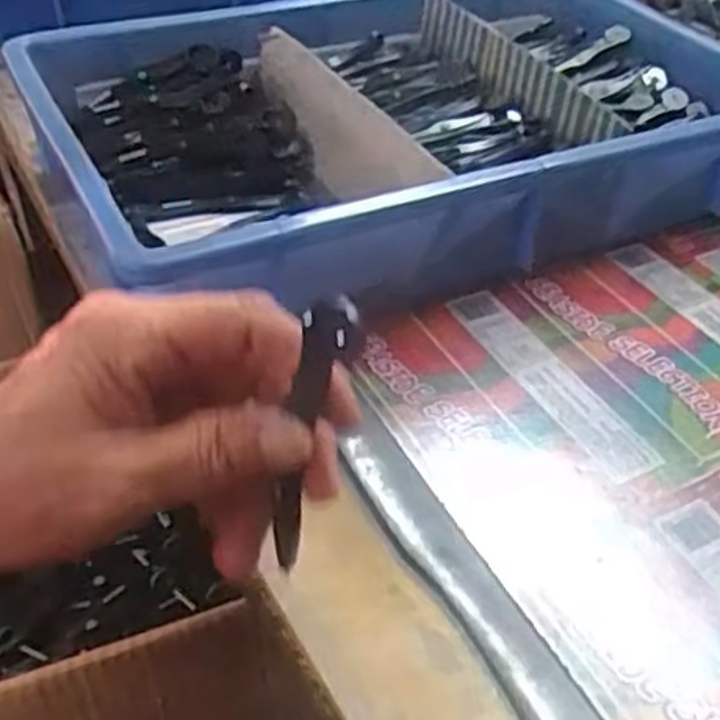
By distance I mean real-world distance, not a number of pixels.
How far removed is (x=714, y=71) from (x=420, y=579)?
1.398 ft

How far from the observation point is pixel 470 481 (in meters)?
0.403

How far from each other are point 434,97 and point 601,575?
36.6 centimetres

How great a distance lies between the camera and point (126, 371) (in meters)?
0.257

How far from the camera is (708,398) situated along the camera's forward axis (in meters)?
0.440

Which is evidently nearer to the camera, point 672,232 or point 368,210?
point 368,210

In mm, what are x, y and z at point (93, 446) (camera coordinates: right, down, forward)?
(-72, 24, 257)

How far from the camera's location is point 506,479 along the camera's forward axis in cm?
40.3

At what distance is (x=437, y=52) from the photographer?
0.658m

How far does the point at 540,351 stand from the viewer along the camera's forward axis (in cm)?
47.6

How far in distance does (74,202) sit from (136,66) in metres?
0.109

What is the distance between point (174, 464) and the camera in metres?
0.260

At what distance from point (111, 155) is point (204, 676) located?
319 mm

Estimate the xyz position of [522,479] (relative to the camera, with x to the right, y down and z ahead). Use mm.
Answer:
(73, 54, 403)

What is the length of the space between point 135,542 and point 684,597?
421mm

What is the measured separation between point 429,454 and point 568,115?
0.806 ft

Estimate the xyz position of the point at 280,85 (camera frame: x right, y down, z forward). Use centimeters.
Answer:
(-5.2, -18.6, 62.9)

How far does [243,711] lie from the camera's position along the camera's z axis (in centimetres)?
55.5

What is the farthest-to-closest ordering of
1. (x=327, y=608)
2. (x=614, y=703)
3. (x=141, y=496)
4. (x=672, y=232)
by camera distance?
(x=672, y=232) → (x=327, y=608) → (x=614, y=703) → (x=141, y=496)

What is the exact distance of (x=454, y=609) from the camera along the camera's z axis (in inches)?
13.88

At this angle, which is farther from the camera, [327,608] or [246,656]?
[246,656]

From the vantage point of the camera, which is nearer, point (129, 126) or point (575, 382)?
point (575, 382)

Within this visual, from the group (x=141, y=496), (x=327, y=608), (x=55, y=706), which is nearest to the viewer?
(x=141, y=496)
